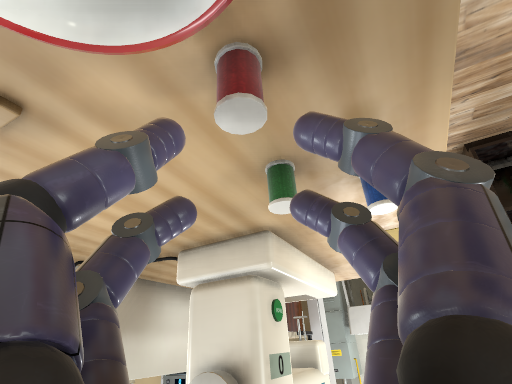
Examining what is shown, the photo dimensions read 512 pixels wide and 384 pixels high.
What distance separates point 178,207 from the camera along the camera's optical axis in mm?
152

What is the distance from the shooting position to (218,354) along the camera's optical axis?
1.280ft

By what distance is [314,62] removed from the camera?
0.184m

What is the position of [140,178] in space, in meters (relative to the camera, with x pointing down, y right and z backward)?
(-0.005, -0.045, -0.112)

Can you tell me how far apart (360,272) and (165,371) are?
70.8 cm

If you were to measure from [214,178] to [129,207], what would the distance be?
0.123 m

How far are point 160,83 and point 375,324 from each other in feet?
0.596

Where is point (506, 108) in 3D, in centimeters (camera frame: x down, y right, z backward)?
(-40.0, 120.1, -138.8)

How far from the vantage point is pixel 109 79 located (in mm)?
186

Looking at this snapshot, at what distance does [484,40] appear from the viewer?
41.63 inches

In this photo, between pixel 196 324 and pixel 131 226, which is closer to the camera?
pixel 131 226

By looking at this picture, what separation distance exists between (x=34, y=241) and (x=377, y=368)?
0.094 meters

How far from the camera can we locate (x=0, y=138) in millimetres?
229

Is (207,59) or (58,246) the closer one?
(58,246)

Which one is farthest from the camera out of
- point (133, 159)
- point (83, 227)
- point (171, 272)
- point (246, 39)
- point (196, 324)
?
point (171, 272)

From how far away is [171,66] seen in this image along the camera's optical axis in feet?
0.592

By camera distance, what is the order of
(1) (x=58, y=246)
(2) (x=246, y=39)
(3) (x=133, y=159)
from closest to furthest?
1. (1) (x=58, y=246)
2. (3) (x=133, y=159)
3. (2) (x=246, y=39)

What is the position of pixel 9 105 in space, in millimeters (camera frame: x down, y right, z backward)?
(-58, -165, -194)

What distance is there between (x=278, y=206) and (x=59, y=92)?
185 mm

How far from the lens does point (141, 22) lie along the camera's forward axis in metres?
0.110

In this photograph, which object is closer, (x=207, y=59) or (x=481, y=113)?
(x=207, y=59)

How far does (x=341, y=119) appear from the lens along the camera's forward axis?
4.98 inches

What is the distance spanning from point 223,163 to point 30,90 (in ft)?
0.496
